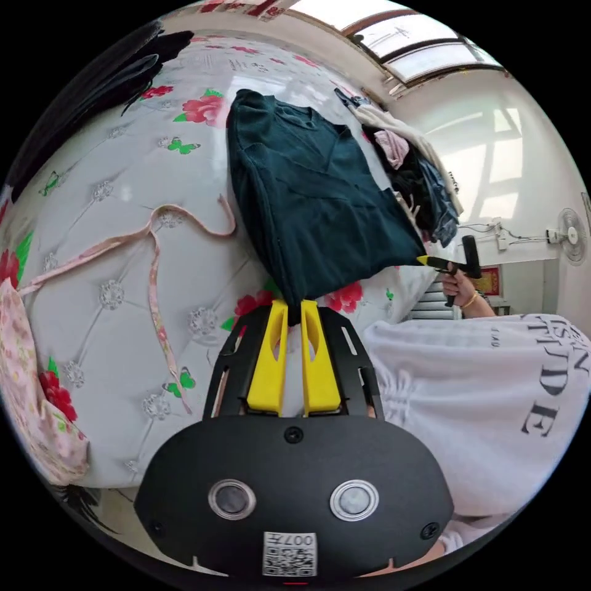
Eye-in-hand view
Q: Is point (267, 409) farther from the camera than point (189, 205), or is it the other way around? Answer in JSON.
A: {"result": "point (189, 205)"}
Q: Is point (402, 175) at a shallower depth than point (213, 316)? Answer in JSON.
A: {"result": false}
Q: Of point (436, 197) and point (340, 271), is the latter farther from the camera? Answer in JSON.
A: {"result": false}
